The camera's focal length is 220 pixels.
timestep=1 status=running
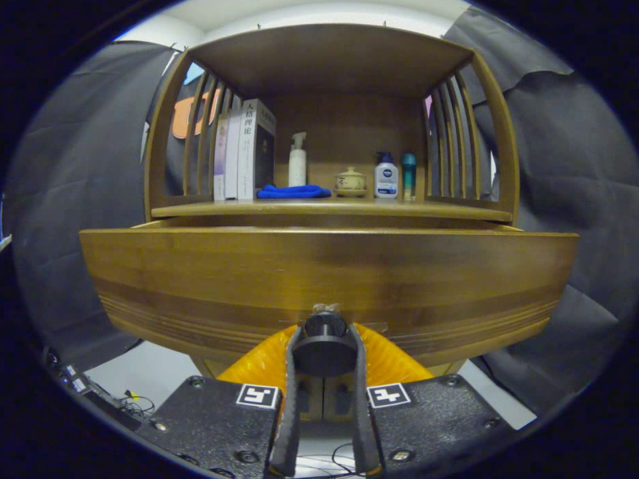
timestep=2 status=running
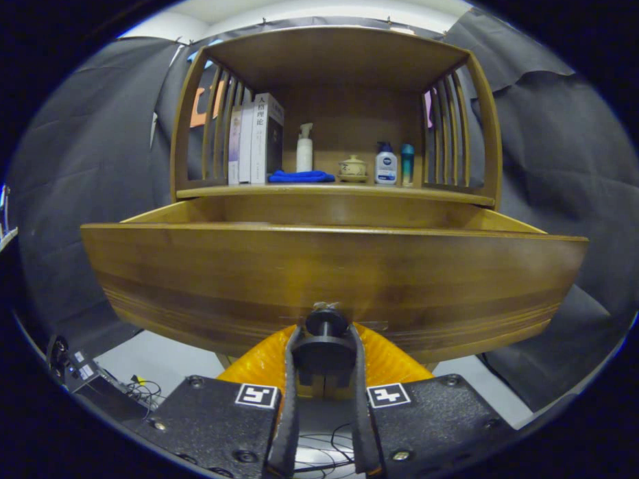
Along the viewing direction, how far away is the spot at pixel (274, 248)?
Depth: 5.3 inches.
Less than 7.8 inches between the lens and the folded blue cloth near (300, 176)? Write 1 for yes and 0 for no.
0
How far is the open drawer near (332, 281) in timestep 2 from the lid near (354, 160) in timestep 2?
They're about 19.9 inches apart.
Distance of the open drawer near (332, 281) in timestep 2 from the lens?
About 5.4 inches.
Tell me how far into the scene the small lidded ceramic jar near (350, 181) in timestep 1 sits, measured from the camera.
19.8 inches or so.
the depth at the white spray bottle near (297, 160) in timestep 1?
It's 20.6 inches away.
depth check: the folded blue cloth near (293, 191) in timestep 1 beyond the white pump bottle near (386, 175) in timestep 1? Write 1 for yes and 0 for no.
0
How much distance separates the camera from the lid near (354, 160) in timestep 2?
That's 21.8 inches.
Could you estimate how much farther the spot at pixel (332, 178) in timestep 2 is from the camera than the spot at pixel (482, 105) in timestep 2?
Approximately 13.2 inches.
